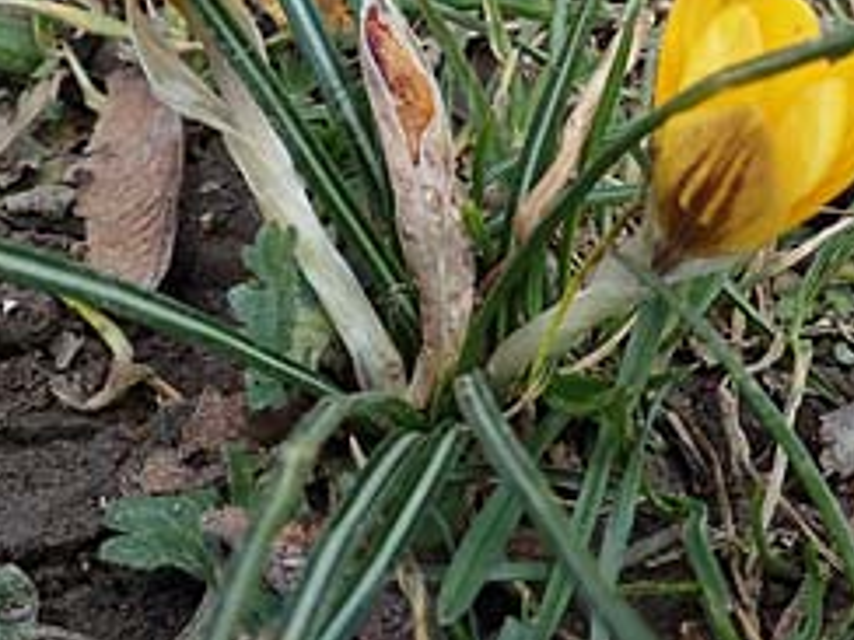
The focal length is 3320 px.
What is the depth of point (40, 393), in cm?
32.5
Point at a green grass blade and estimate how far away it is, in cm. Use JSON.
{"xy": [817, 501], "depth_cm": 28.5}
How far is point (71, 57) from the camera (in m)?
0.360
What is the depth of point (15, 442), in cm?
32.0
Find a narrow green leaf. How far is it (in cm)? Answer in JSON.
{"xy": [271, 99], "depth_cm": 29.5}
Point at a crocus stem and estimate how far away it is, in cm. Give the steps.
Pixel: (306, 229)
Edge pixels: (208, 40), (393, 389)
Size in pixels = √((393 − 208)² + (389 − 40)²) = 395 px
Actual size ≈ 3.6 cm
Depth = focal length × actual size / size in pixels = 3320 × 3.6 / 395 = 30.3 cm
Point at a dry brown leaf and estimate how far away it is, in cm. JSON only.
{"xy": [418, 183], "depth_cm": 29.5}
